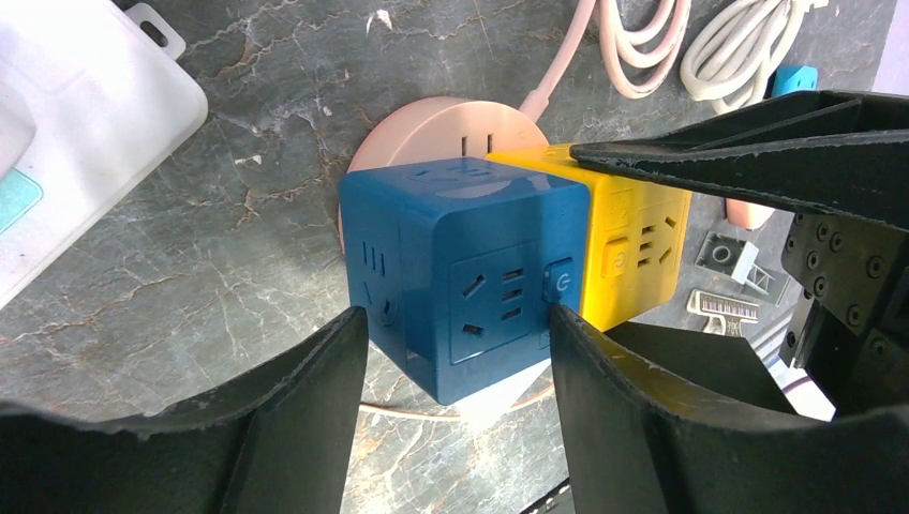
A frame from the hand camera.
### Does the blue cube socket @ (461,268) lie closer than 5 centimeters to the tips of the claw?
yes

